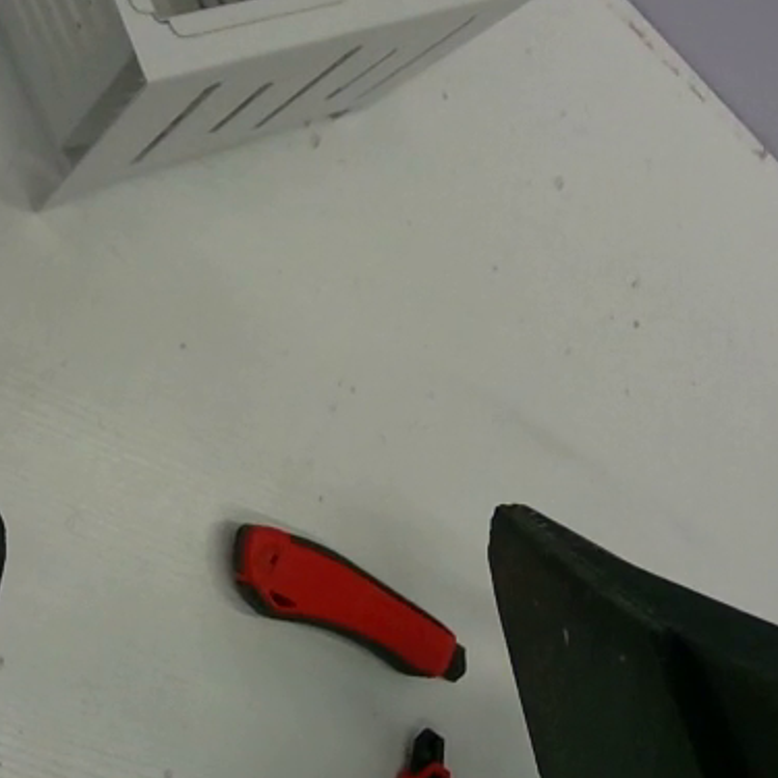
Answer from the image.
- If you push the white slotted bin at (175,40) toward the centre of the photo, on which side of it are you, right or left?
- Left.
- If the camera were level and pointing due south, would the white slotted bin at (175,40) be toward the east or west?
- East.
